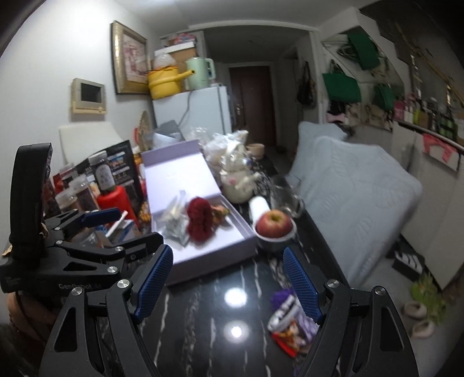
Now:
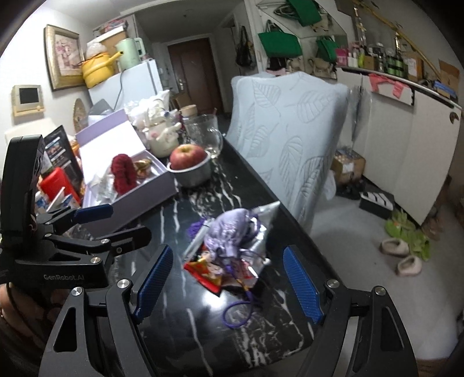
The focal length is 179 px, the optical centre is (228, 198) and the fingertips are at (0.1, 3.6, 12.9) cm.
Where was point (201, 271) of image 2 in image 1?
[287, 340]
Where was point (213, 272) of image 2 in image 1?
[296, 342]
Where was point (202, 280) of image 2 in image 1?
[286, 347]
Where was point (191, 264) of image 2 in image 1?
[280, 335]
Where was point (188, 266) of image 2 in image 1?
[276, 336]
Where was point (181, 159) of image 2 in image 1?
[272, 228]
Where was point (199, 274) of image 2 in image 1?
[284, 343]
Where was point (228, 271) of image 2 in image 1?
[308, 343]
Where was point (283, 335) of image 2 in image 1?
out of view
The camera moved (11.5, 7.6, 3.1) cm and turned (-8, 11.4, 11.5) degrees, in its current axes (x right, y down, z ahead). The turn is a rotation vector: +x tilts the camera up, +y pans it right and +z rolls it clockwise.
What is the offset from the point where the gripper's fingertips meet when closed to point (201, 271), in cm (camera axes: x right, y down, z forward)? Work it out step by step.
Match in image 1: (287, 340)
Lens distortion: too large to triangulate
Depth ≈ 20.2 cm
Right of the camera ≈ -3.2 cm
Down from the camera ≈ 8.9 cm
From the fingertips = (right, down, depth) - fingertips = (-3.2, 8.9, 20.2) - (0.1, 3.6, 12.9) = (-3.3, 5.3, 7.3) cm
Between the fingers? no
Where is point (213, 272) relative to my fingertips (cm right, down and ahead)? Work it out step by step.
Match in image 1: (296, 342)
Lens distortion: too large to triangulate
Depth ≈ 19.9 cm
Right of the camera ≈ -1.8 cm
Down from the camera ≈ 8.8 cm
From the fingertips = (right, down, depth) - fingertips = (-1.8, 8.8, 19.9) - (0.1, 3.6, 12.9) = (-1.9, 5.2, 7.0) cm
Between the fingers? no
